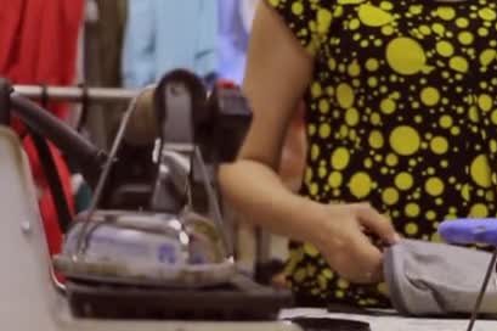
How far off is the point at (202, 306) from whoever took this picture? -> 1.84m
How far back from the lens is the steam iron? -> 1.90m
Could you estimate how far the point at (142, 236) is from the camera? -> 1.83m
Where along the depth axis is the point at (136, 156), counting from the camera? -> 1.95m
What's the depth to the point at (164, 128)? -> 1.86m
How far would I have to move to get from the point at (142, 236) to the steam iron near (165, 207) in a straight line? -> 0.07m
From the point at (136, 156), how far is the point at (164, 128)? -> 0.11m
